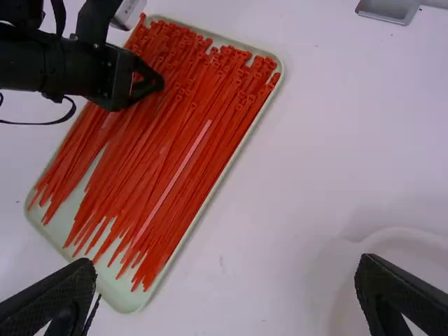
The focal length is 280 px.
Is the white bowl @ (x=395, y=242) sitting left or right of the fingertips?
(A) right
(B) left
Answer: A
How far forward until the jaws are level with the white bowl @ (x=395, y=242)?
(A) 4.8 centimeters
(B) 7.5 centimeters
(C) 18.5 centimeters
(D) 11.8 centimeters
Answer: D
